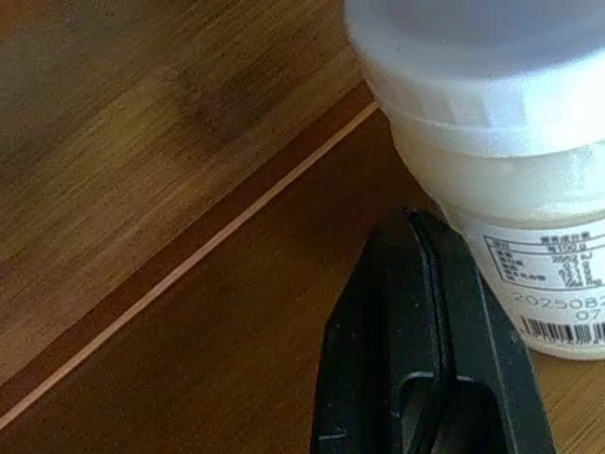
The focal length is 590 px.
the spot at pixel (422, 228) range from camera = 9.3 cm.
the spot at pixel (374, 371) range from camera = 7.2 cm.
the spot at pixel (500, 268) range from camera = 11.3 cm.
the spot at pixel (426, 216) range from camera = 9.7 cm.
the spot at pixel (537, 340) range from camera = 13.5 cm.
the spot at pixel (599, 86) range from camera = 6.6 cm.
